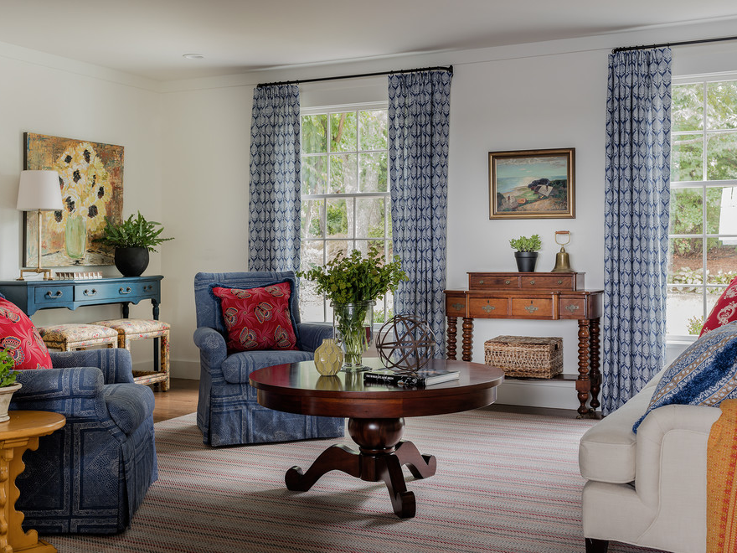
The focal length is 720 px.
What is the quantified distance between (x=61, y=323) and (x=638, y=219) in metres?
4.49

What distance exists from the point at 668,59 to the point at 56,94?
4.63 metres

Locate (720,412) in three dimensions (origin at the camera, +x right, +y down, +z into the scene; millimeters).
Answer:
(1041, 402, 2143)

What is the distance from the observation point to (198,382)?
6.44 metres

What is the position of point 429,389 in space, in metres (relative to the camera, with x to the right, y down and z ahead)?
(0.24, 0.44, 2.83)

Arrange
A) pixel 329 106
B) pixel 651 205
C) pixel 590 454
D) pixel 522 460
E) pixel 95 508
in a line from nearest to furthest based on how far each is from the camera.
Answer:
pixel 590 454, pixel 95 508, pixel 522 460, pixel 651 205, pixel 329 106

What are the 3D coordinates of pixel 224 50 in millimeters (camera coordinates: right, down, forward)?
(-1142, -1783, 5689)

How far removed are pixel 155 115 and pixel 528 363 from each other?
4.14m

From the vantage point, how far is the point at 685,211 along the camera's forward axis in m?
5.17

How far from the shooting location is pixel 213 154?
658 cm

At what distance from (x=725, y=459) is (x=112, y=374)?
263cm

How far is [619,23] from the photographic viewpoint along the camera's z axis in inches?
195

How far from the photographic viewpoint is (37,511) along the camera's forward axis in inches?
111

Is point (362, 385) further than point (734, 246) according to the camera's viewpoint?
No

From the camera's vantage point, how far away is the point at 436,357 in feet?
18.5

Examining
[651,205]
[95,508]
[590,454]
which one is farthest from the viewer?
[651,205]

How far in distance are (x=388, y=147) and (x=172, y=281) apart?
2.43m

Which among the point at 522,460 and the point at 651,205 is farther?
the point at 651,205

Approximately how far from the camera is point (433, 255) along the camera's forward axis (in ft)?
18.5

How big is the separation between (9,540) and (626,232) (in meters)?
4.15

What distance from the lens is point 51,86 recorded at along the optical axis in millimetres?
5734

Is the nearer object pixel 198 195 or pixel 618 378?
pixel 618 378

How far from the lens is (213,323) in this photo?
4.53 meters
